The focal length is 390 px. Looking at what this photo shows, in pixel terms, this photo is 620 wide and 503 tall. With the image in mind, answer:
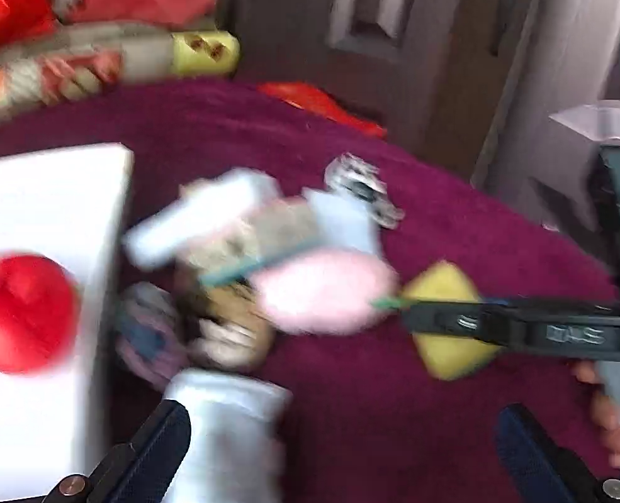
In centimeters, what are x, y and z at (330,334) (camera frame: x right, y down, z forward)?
(1.2, 4.7, 21.8)

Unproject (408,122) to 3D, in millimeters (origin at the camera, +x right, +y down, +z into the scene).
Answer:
(200, -276, 765)

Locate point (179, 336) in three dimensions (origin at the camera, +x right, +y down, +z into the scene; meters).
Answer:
(-0.062, 0.039, 0.174)

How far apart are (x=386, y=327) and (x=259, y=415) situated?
11.2 cm

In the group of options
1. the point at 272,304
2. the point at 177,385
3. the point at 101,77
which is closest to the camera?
the point at 177,385

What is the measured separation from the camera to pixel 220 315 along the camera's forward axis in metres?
0.190

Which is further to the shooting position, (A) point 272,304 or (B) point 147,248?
(B) point 147,248

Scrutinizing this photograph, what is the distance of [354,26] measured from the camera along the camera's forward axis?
0.780m

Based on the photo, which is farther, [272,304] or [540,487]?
[272,304]

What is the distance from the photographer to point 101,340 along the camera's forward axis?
163 mm

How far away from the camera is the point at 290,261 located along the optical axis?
196mm

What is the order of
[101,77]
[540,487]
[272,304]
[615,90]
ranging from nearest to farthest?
[540,487]
[272,304]
[615,90]
[101,77]

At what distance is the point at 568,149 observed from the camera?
0.539 metres

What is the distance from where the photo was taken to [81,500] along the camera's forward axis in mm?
58

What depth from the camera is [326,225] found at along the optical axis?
10.44 inches

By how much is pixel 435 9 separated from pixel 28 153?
2.360 feet

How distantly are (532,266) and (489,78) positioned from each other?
333mm

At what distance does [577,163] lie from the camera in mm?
533

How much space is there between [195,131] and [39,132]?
235mm

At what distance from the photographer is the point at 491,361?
21.5 cm

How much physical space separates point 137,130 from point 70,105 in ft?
0.712

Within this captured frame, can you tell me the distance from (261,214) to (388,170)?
0.876 feet
